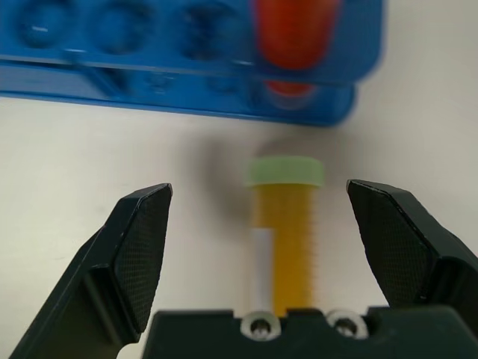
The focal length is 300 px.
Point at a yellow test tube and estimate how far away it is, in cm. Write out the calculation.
Position in the image: (284, 183)
Edge pixels: (251, 236), (314, 236)
Size in pixels = 314 - 251 = 63 px
Actual size ≈ 2.8 cm
Distance from the camera = focal length · actual size / size in pixels = 300 · 2.8 / 63 = 13.3 cm
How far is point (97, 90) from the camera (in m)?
0.156
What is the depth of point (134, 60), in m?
0.118
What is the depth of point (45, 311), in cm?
5.5
